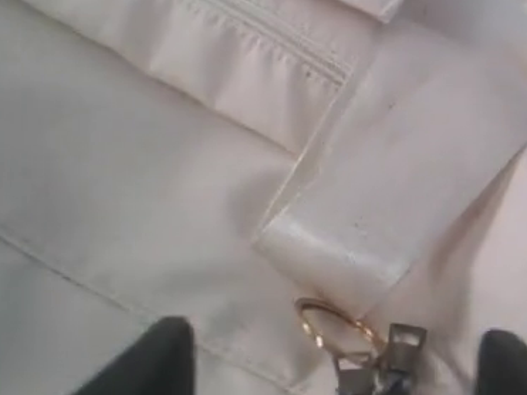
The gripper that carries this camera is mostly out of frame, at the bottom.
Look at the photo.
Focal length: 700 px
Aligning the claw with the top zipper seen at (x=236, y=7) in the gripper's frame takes three centimetres to the left and five centimetres up.
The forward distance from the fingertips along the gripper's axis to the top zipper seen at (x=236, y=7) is sixteen centimetres.
